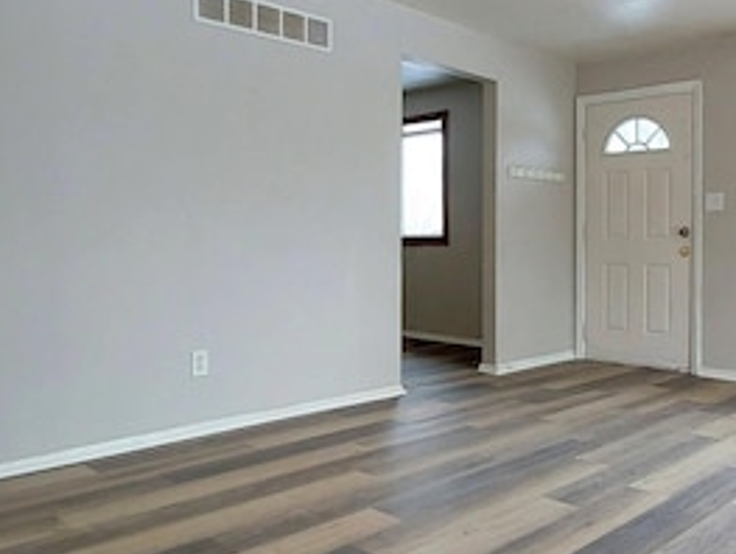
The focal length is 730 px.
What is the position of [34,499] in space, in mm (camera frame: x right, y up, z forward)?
(-1166, -805, 3053)

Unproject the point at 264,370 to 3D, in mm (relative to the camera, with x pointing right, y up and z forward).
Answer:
(-487, -480, 4081)

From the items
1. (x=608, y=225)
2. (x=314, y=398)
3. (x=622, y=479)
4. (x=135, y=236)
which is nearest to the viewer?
(x=622, y=479)

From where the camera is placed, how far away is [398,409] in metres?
4.26

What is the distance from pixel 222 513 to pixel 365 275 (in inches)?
76.1

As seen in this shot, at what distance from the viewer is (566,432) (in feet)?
11.9

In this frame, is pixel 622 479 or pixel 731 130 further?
pixel 731 130

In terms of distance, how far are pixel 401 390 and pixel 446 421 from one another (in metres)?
0.78

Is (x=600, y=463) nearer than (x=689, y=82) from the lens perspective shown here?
Yes

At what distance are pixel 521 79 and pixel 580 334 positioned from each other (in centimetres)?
208

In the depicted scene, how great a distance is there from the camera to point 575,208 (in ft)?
18.8

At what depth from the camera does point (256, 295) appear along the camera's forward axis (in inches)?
158

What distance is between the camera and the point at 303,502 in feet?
9.36

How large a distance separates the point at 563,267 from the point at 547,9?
2129 millimetres

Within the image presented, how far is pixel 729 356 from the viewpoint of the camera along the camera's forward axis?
4814 mm

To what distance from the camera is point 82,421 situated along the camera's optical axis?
352 centimetres

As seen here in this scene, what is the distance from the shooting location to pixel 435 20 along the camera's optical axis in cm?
474

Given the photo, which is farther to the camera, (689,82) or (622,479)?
(689,82)

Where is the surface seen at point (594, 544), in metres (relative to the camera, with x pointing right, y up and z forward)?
(0.74, -0.85, 2.30)

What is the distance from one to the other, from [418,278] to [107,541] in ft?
16.2

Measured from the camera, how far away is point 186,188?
148 inches

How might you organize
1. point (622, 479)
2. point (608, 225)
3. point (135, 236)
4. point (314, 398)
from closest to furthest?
point (622, 479)
point (135, 236)
point (314, 398)
point (608, 225)

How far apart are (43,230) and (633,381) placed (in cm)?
358
